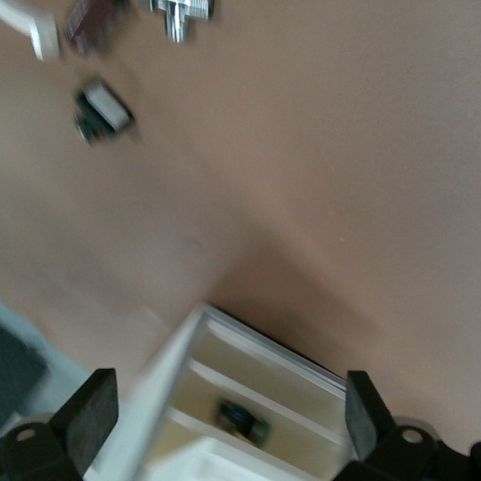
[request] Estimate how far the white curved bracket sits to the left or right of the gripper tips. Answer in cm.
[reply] Left: 18.3 centimetres
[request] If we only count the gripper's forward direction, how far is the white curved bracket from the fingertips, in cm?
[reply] Around 19.5 centimetres
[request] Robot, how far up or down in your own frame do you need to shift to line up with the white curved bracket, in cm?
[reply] Up: 24.1 centimetres
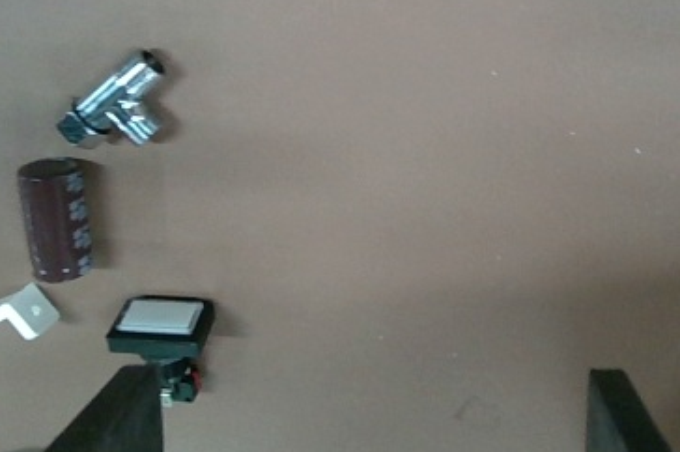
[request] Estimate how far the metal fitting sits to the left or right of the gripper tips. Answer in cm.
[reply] Left: 13.9 centimetres
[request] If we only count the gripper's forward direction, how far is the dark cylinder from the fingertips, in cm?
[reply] Around 20.7 centimetres
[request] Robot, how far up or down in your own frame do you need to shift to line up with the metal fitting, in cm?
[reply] Up: 6.1 centimetres
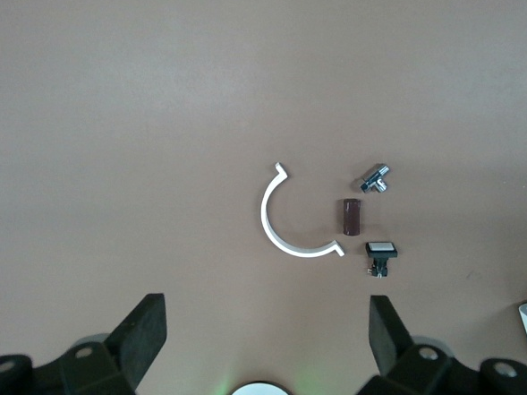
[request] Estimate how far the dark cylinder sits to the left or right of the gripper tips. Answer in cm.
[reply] Right: 11.6 centimetres
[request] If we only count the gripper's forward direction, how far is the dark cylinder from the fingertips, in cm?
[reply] Around 43.3 centimetres
